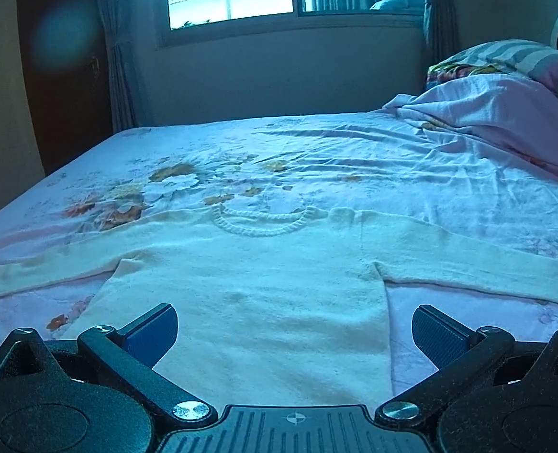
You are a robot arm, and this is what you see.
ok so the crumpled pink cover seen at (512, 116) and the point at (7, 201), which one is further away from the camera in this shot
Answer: point at (7, 201)
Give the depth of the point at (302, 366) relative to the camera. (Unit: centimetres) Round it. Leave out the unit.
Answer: 32
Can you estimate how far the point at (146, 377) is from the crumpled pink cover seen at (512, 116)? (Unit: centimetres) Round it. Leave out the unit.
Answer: 92
